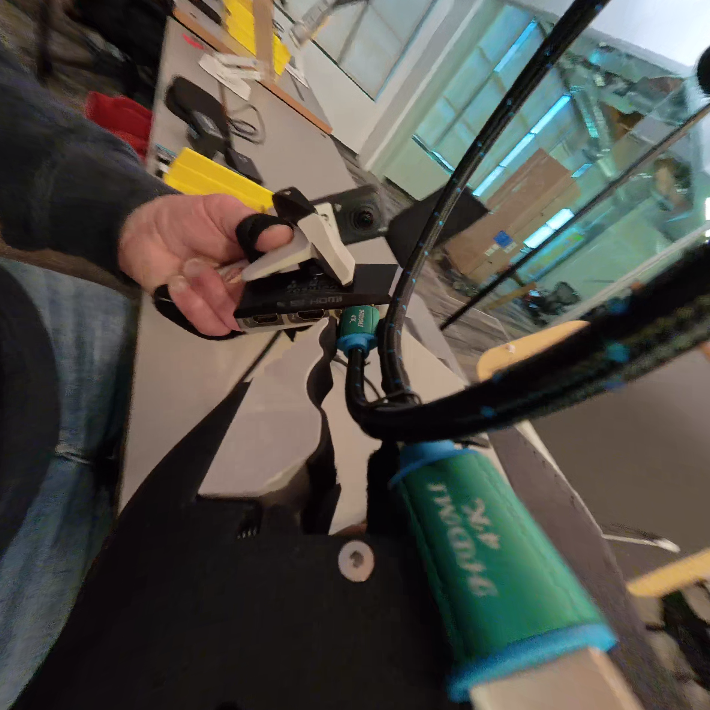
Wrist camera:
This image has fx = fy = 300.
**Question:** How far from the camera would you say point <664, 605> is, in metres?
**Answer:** 1.448 metres.

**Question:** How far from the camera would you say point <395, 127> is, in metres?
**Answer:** 4.552 metres.

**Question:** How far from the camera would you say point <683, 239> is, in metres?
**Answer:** 3.182 metres.

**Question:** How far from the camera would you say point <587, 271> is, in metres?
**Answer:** 4.172 metres.

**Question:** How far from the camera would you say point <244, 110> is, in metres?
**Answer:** 1.044 metres.

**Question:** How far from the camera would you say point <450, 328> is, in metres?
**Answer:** 3.063 metres.

